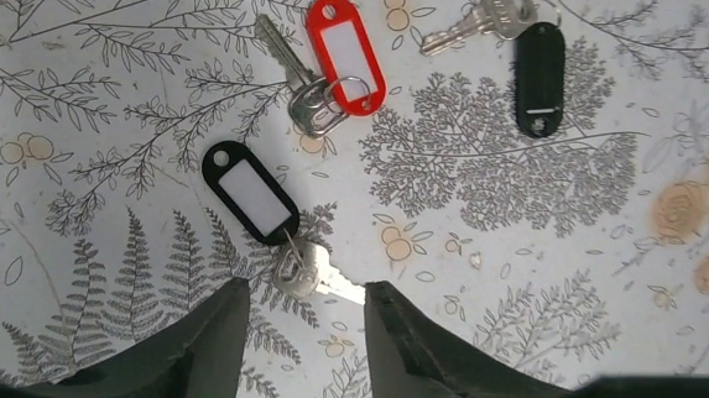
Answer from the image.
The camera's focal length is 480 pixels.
To line the gripper up with the red key tag located at x=344, y=51, it needs to move sixteen millimetres to the right.
For the fingers to line up with the black-rimmed key tag located at x=234, y=172, the hand should shift twenty-nine millimetres to the left.
The fingertips would draw even with the red key tag located at x=344, y=51 after a forward move of ninety-seven millimetres.
The remaining forward travel before the fingers are even with the black-rimmed key tag located at x=234, y=172 is sixty-one millimetres.
